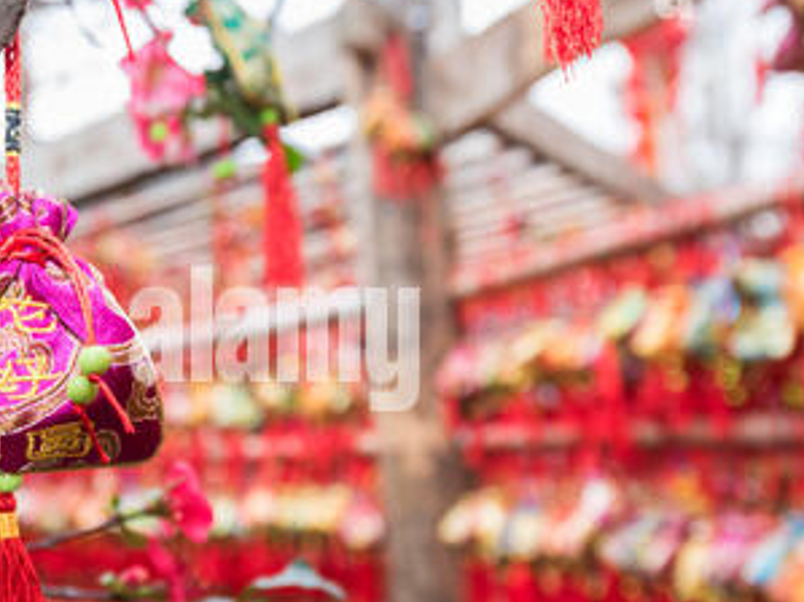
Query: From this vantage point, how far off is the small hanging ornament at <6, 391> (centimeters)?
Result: 41.3 centimeters
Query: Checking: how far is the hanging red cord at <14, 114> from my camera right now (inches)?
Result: 16.3 inches
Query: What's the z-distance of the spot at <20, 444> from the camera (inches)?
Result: 16.3 inches
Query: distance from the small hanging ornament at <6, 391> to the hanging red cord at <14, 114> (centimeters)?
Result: 8.8 centimeters
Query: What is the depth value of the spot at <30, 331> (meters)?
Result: 0.421 meters
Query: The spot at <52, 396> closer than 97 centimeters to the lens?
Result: Yes
